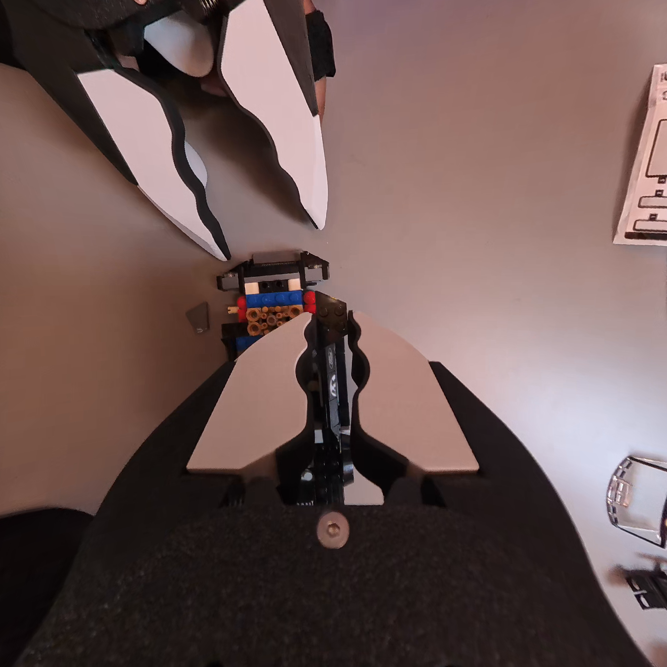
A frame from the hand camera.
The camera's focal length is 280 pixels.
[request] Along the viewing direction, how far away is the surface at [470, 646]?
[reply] Roughly 0.038 m
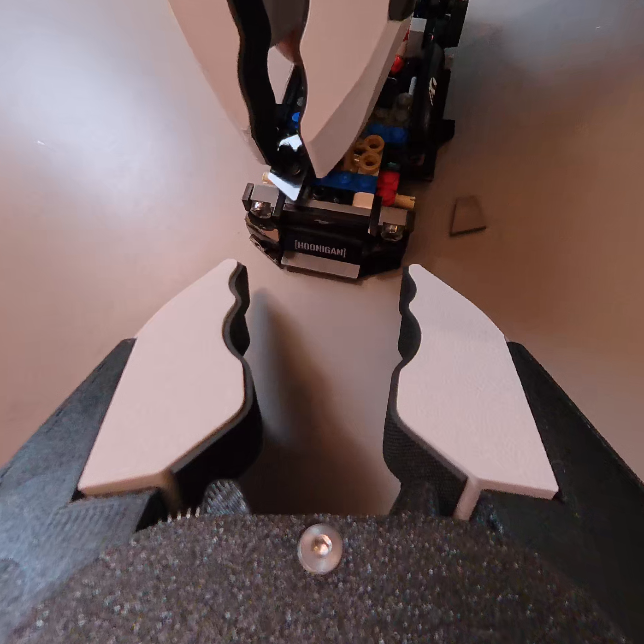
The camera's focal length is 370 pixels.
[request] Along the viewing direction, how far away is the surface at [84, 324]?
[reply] Roughly 0.155 m
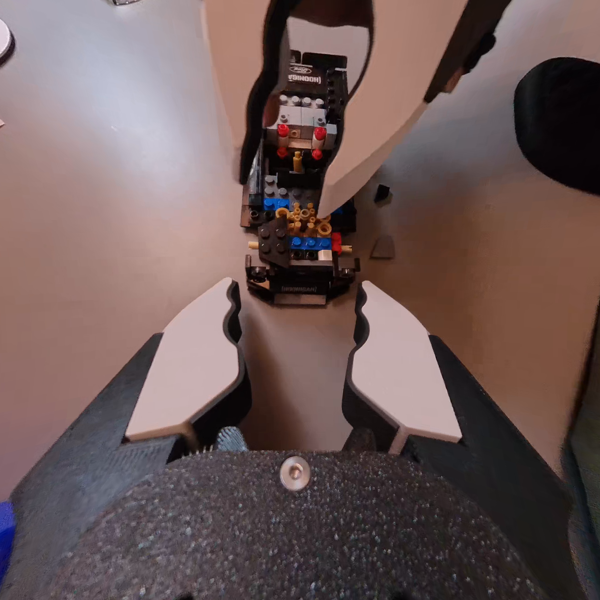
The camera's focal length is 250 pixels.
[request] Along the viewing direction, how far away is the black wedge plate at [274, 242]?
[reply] Roughly 0.136 m
